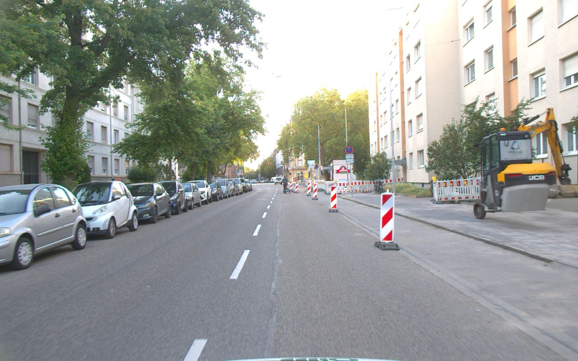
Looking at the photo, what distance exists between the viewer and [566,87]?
21751 millimetres

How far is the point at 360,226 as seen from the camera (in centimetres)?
1611

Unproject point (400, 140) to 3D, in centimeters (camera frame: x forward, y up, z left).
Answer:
(4805, 346, -1060)

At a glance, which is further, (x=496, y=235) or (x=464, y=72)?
(x=464, y=72)

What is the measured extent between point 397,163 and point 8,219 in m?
39.5

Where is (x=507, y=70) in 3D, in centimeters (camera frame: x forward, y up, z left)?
(2824, 596, -1244)

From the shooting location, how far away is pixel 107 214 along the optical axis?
1326 centimetres

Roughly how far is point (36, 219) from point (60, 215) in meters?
0.90

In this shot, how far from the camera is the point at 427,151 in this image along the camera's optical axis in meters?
37.0

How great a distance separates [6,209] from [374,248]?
7516 mm

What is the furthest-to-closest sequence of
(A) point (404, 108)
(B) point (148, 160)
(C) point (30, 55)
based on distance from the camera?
(A) point (404, 108) → (B) point (148, 160) → (C) point (30, 55)

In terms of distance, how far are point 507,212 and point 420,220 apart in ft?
10.9

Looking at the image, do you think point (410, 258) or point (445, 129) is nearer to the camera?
point (410, 258)

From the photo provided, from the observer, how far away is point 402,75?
47508 millimetres

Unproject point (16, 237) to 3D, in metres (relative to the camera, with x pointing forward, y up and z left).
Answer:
(8.58, -1.00, 4.90)

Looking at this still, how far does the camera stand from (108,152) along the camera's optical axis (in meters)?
49.9

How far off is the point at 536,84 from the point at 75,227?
22.9 metres

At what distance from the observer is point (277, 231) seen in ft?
47.8

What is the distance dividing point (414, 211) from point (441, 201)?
432cm

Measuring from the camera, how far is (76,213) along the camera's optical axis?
437 inches

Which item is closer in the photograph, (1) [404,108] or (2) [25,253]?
(2) [25,253]

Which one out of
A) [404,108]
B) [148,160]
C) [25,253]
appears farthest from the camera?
[404,108]

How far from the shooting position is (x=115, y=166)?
171 ft
